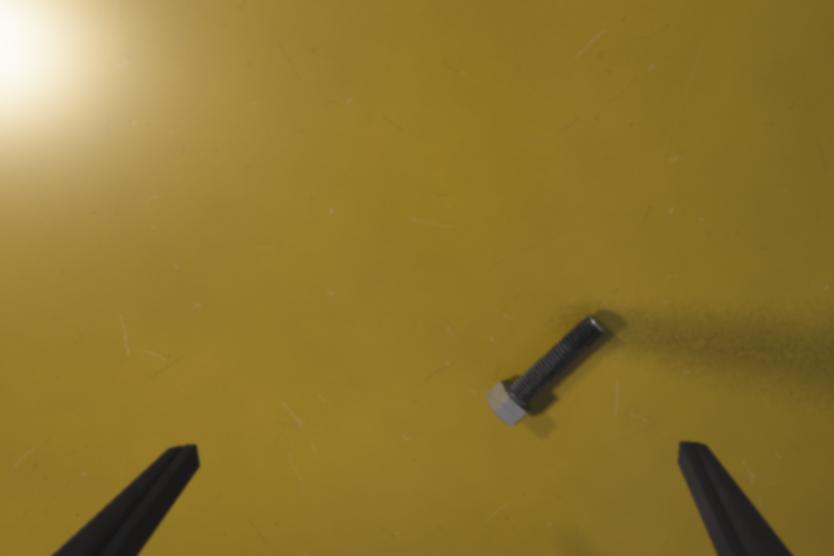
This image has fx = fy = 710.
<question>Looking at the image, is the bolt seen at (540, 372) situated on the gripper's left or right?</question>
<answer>Right.</answer>
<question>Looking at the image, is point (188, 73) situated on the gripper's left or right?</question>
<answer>Left.</answer>
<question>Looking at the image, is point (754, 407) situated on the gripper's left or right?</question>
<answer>Right.</answer>
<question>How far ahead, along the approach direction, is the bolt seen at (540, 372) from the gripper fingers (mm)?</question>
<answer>81 mm.</answer>
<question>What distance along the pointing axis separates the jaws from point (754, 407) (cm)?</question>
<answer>9.3 cm.</answer>
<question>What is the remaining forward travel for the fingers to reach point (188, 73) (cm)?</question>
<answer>8.8 cm.</answer>
